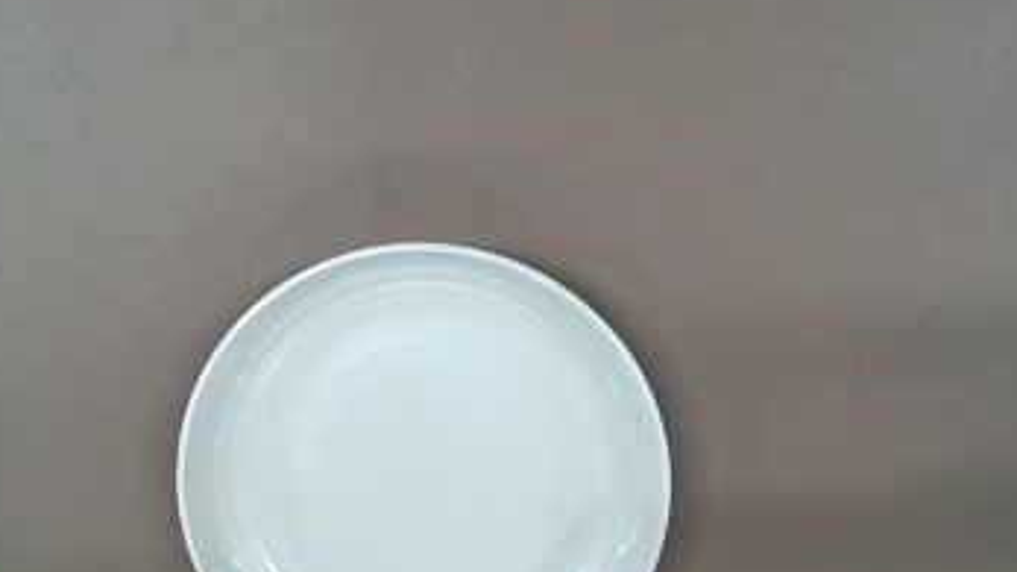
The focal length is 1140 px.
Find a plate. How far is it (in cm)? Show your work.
Location: (423, 447)
Edge pixels: (177, 481), (669, 481)
Span in pixels = 669 - 177 = 492 px
Physical span ≈ 19.9 cm
Distance = focal length * physical span / span in pixels = 1140 * 19.9 / 492 = 46.1 cm
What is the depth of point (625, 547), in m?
0.472
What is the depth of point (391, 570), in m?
0.486
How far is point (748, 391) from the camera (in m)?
0.474
